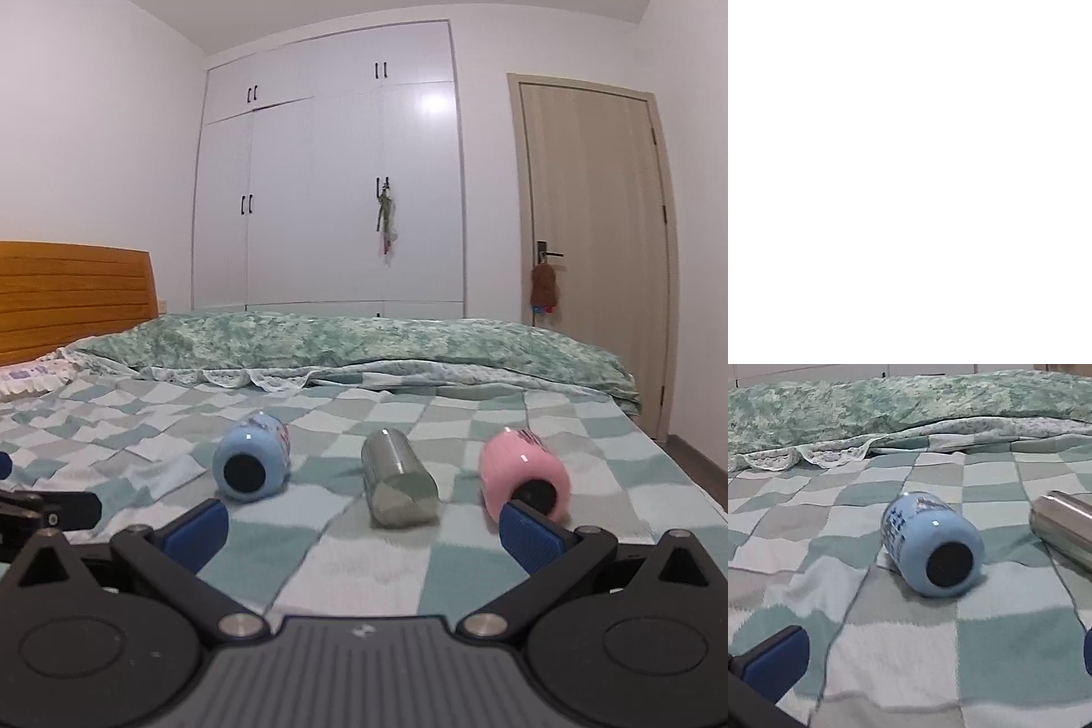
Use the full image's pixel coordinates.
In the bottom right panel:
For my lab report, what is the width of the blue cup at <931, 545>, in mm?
about 77 mm
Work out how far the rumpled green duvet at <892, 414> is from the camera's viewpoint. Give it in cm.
about 95.4 cm
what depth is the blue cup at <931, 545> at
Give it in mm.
about 361 mm
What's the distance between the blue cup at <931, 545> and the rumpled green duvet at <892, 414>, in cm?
about 65.8 cm
